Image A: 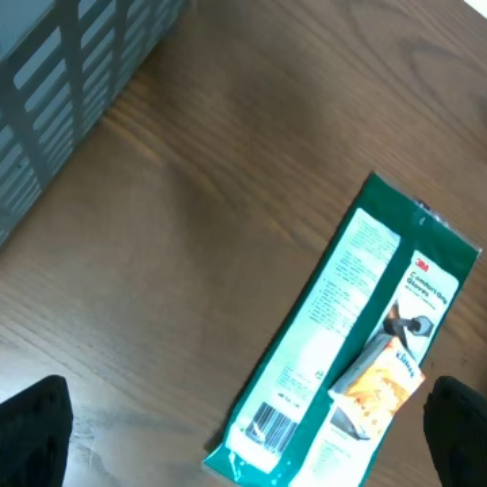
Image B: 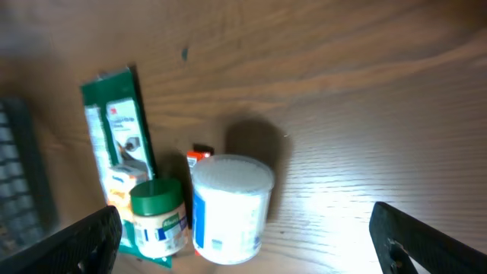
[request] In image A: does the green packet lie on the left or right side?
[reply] Right.
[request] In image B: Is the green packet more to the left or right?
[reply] Left.
